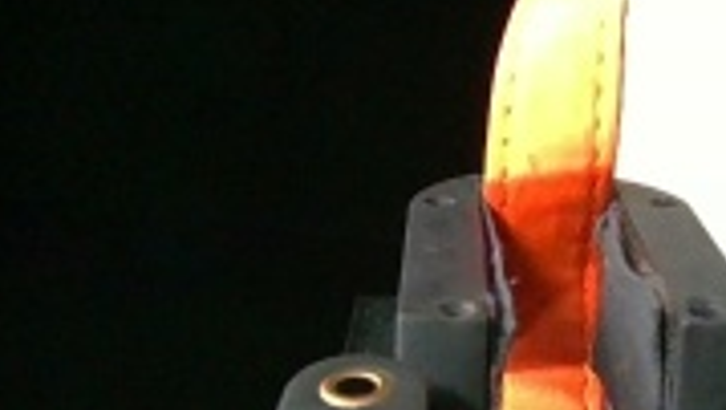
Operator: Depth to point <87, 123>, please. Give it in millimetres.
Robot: About 1173 millimeters.
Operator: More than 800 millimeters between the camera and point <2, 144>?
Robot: yep
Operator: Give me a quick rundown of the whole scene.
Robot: An orange strap with stitching along its edges runs up between two dark grey blocks with holes in their tops, its upper part brightly lit. A rounded dark part with a brass-coloured ring sits at the bottom. The background is black on the left and blown-out white on the right.
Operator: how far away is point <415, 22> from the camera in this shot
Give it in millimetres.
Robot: The depth is 1303 millimeters.
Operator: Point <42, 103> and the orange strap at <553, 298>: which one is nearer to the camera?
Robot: Pretty sure it's the orange strap at <553, 298>.
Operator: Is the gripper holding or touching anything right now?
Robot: An orange stitched strap runs between the dark grey jaws and looks to be held there.
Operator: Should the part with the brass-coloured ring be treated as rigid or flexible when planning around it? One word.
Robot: Rigid
